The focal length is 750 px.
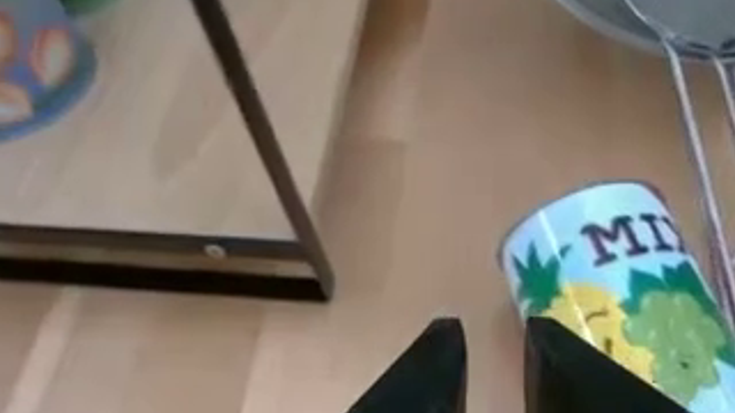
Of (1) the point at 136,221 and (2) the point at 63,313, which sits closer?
(1) the point at 136,221

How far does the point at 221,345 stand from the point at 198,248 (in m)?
0.04

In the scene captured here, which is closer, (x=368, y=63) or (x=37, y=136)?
(x=37, y=136)

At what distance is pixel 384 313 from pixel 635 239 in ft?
0.35

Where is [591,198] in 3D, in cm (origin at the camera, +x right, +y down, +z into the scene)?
(7.4, -0.3, 24.2)

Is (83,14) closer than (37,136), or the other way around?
(37,136)

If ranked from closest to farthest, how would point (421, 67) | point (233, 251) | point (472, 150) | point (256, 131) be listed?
point (256, 131) < point (233, 251) < point (472, 150) < point (421, 67)

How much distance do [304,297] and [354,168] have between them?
0.227 ft

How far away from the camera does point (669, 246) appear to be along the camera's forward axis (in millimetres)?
233

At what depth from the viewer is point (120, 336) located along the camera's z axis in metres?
0.31

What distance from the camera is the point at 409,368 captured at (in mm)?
86

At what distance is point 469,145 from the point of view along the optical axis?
13.41 inches

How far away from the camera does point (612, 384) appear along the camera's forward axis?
0.08m

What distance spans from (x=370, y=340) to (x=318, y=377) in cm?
2.5

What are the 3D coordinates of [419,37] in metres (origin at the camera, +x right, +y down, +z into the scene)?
(0.027, -0.087, 0.386)

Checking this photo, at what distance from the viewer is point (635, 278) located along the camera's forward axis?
0.22m

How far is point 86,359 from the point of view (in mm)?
306

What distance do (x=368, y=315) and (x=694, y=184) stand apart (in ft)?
0.49

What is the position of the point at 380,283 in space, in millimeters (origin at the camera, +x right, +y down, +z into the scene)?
(6, 32, 307)

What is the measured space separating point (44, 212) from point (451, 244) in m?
0.16

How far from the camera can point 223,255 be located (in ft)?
0.93

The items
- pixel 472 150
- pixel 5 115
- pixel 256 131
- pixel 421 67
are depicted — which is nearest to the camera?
pixel 256 131

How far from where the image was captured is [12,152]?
31.5 centimetres
